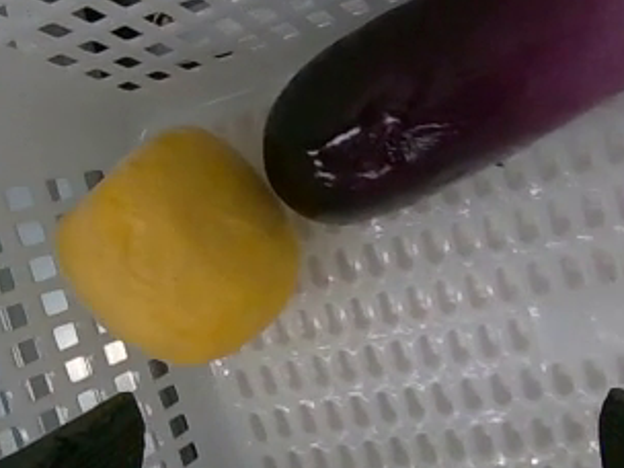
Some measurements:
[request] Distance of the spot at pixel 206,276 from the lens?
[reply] about 20.5 centimeters
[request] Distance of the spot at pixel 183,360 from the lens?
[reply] about 22.1 centimeters
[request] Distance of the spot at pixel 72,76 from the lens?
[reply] about 23.0 centimeters
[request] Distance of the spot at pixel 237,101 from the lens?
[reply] about 25.2 centimeters
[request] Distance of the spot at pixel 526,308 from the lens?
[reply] about 23.3 centimeters
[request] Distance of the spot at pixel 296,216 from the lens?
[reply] about 24.9 centimeters
